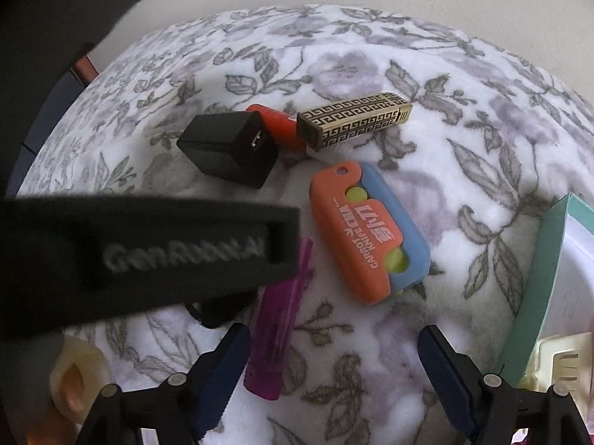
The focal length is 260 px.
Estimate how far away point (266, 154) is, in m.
0.143
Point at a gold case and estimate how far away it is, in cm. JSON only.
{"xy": [355, 120], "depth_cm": 12.8}
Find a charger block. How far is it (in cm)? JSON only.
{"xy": [230, 150], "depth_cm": 11.7}
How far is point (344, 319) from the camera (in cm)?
12.5
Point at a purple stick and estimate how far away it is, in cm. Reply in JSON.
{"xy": [279, 318], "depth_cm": 12.0}
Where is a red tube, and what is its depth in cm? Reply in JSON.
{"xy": [279, 124], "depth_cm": 13.9}
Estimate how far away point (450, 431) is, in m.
0.102
